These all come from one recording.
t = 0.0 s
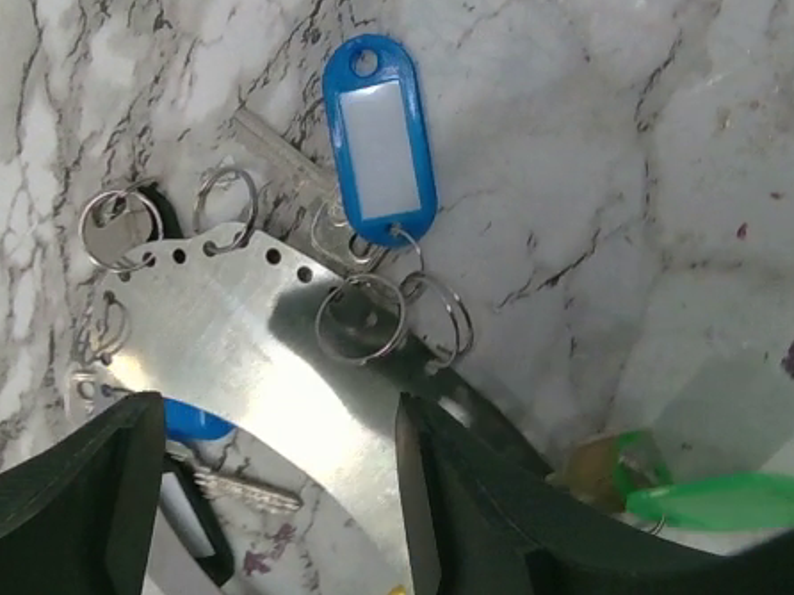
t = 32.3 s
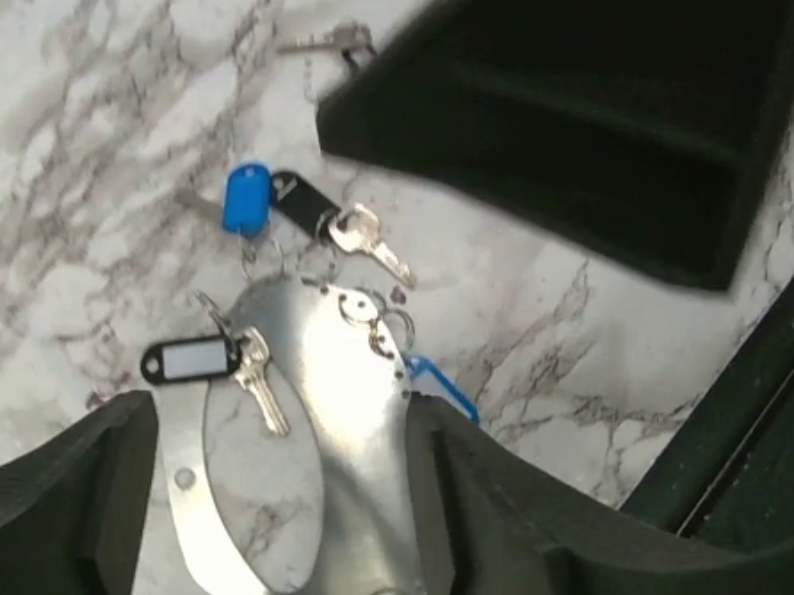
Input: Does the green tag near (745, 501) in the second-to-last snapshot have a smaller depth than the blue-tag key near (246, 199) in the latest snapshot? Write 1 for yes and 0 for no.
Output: 1
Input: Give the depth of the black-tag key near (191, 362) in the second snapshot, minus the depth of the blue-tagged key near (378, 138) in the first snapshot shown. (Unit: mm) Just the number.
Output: 166
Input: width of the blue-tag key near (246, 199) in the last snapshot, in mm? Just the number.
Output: 23
